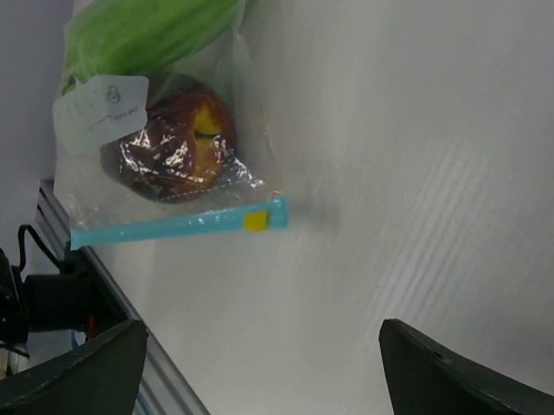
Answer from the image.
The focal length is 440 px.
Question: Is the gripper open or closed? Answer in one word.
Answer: Open

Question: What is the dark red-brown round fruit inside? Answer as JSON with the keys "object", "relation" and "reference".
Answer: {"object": "dark red-brown round fruit", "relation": "in", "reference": "clear plastic bag"}

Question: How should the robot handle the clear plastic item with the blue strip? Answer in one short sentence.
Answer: Grip it gently by the blue strip and lift slowly so that nothing inside gets squashed.

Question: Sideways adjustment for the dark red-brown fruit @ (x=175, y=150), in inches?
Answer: Left 2.0 inches

